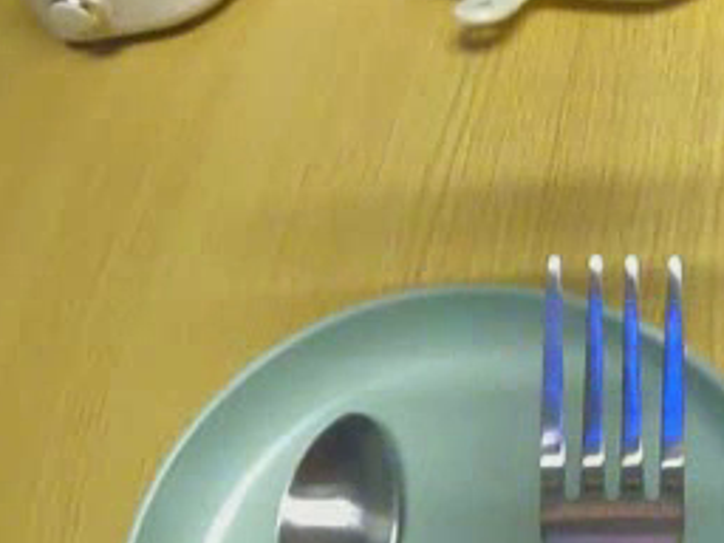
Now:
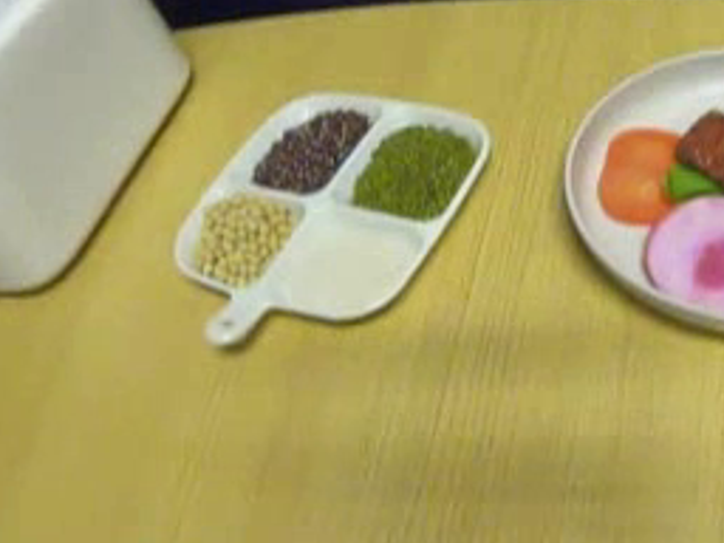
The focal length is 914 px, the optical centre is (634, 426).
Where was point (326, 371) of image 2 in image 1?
[623, 58]
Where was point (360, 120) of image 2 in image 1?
out of view
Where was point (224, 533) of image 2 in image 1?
[496, 252]
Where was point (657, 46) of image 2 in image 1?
out of view
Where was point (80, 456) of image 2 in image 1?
[256, 188]
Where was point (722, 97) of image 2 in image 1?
out of view
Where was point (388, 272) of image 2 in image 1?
out of view
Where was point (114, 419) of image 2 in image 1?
[307, 140]
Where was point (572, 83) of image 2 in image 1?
out of view
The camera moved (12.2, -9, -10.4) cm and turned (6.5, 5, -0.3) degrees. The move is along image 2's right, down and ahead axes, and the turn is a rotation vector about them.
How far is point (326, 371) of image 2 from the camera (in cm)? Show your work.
Same point in image 1: (623, 58)
Lens distortion: too large to triangulate
Depth ≈ 43.2 cm
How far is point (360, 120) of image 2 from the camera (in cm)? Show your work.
Same point in image 1: out of view, so can't triangulate
Depth ≈ 50.7 cm
